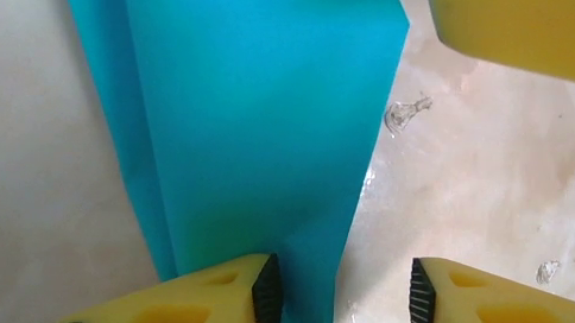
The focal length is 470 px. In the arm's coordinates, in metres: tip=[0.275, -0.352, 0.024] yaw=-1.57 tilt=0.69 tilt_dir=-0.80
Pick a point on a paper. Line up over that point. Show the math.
Paper: pixel (242, 57)
Spot straight below the gripper: (322, 265)
Error right in the picture ≈ -0.018 m
Error up in the picture ≈ 0.044 m
Picture right, in the arm's axes = (cos(yaw), sin(yaw)) = (cos(-1.57), sin(-1.57)) = (0.001, -1.000)
Picture up, in the arm's axes = (-sin(yaw), cos(yaw)) = (1.000, 0.001)
Move = error right × picture right + error up × picture up = -0.018 × (0.001, -1.000) + 0.044 × (1.000, 0.001) = (0.044, 0.018) m
New position = tip + move = (0.275, -0.352) + (0.044, 0.018) = (0.319, -0.334) m
Length of the move = √(0.044² + 0.018²) = 0.048 m
Lined up before the move (within 0.02 m)? 0.048 ≥ 0.02, so no
